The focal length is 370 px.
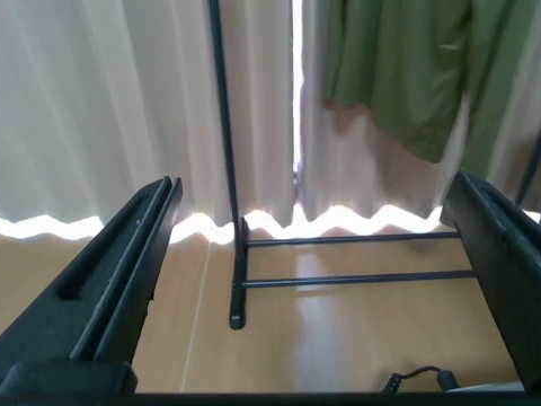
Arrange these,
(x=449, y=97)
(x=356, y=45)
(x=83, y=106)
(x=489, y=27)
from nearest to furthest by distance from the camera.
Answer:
1. (x=489, y=27)
2. (x=449, y=97)
3. (x=356, y=45)
4. (x=83, y=106)

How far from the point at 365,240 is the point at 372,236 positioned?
0.029 m

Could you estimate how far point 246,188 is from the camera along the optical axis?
3.917 feet

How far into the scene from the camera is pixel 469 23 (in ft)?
1.960

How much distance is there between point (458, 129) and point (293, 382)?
641 millimetres

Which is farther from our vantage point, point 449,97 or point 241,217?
point 241,217

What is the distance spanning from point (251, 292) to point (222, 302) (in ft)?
0.274

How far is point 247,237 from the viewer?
3.966 feet

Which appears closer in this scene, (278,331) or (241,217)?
(278,331)

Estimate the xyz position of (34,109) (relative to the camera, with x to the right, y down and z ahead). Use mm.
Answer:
(-638, -252, 1028)

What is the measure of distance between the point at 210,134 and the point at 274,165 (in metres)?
0.205

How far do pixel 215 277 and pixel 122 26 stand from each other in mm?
684

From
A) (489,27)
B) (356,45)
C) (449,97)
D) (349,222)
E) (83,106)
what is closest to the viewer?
(489,27)

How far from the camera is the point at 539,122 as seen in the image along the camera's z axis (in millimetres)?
997

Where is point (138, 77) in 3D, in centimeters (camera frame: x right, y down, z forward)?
(-32.9, -31.5, 93.9)

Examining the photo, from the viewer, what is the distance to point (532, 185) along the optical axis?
0.957 m

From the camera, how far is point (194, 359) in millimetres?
875

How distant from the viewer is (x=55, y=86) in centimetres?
97.1

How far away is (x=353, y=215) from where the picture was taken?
1.216m

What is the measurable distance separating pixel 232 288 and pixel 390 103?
2.012 feet

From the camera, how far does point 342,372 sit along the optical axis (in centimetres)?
82.2

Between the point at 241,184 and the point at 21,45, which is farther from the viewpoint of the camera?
the point at 241,184

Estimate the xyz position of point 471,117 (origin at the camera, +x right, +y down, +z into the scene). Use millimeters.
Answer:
(358, -152, 641)
